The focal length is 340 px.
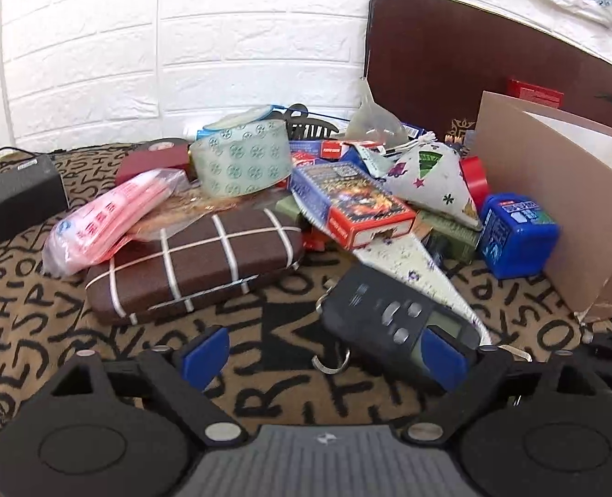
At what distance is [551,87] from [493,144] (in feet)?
0.980

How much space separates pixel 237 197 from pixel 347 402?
0.536 ft

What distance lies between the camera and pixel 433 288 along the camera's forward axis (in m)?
0.194

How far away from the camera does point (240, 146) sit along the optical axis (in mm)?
232

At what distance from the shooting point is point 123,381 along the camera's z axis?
8.3cm

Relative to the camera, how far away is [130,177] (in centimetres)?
27.0

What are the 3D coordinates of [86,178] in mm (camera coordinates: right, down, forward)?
(-249, -79, 328)

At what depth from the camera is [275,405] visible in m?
0.145

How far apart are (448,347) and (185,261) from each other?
13.7 cm

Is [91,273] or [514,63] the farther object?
[514,63]

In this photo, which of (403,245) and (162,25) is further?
(162,25)

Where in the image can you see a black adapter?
[20, 196]

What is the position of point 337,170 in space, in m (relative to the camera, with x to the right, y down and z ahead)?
(0.022, -0.055, 0.239)

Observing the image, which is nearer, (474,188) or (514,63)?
(474,188)

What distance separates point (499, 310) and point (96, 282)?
0.812 feet

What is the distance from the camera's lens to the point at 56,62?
345mm

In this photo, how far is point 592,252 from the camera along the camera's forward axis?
0.169 m

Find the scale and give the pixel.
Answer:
(389, 321)

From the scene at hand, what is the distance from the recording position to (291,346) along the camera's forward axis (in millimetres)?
173

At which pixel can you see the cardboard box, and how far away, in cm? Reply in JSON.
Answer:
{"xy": [592, 210], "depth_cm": 16.6}
